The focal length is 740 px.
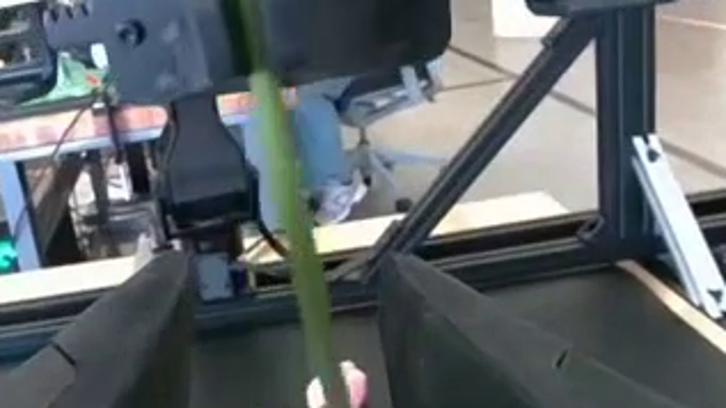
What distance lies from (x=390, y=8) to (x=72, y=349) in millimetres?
96

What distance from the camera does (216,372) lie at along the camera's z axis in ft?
1.88

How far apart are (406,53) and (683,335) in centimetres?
49.9

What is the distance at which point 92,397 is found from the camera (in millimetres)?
61

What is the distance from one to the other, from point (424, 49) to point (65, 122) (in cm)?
170.5

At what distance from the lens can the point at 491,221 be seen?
76.1 centimetres

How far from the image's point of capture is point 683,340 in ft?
1.88

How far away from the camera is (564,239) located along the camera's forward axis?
699 mm

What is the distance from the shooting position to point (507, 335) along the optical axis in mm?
82

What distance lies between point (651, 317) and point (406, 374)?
553mm

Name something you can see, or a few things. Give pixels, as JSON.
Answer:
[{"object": "stem", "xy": [303, 271]}]

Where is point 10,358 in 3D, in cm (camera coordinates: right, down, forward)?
(-30.7, 13.6, 61.1)

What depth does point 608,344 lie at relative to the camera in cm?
57.3

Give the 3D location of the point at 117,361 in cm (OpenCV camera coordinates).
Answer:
(-2.3, 1.5, 6.8)

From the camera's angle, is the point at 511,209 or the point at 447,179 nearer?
the point at 447,179

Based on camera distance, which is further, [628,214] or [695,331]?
[628,214]

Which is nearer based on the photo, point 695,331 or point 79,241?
point 695,331

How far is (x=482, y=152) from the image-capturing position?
25.21 inches
